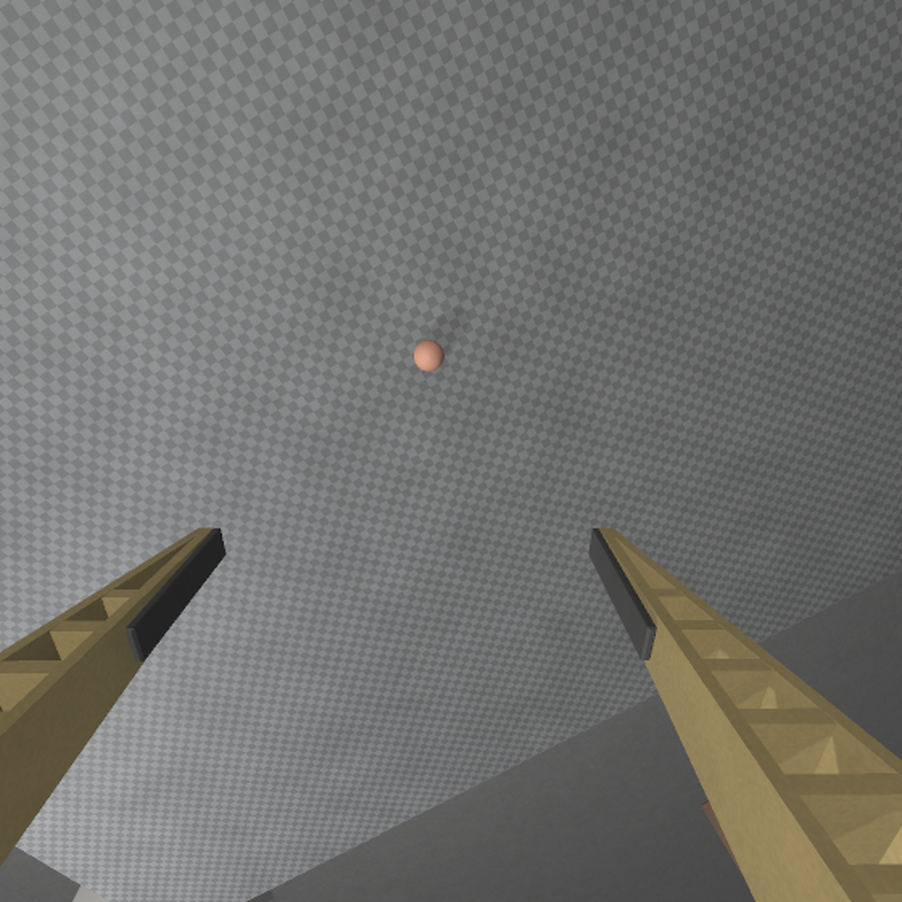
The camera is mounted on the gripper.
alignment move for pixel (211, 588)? 218 mm to the left; 220 mm down
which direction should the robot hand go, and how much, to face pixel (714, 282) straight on 247 mm to the right; 57 mm up
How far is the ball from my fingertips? 262 mm
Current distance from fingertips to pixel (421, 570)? 355 mm
